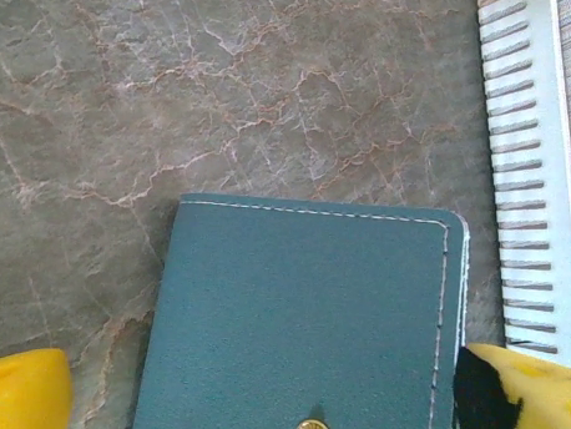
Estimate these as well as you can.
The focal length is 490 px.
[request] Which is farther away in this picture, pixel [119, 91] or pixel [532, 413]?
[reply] Pixel [119, 91].
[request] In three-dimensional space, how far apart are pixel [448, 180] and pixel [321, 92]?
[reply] 3.4 inches.
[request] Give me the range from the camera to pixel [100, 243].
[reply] 5.0 inches.
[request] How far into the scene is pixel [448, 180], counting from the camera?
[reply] 9.3 inches.
